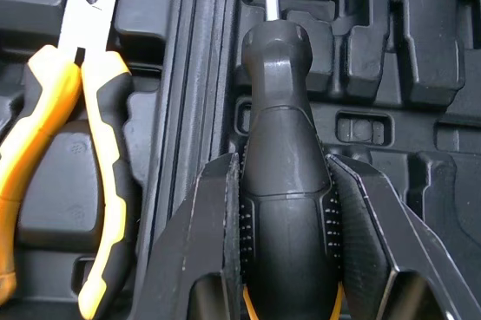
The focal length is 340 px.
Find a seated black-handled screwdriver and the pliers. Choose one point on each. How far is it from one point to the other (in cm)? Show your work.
Seated black-handled screwdriver: at (289, 199), depth ~ 7.4 cm
Pliers: at (54, 78), depth ~ 12.3 cm
Offset in the image plane ~ 9.1 cm
Depth offset = 12.3 - 7.4 = 4.9 cm
Distance = sqrt(offset in the image plane**2 + depth offset**2) = sqrt(9.1**2 + 4.9**2) = 10.3 cm
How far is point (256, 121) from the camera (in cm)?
8.9
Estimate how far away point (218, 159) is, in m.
0.09
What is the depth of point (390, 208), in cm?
6.5
